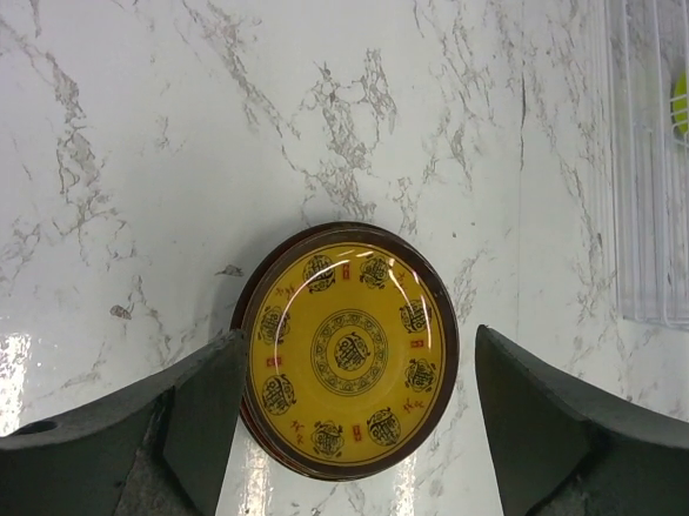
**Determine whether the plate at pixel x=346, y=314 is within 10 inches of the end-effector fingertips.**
Yes

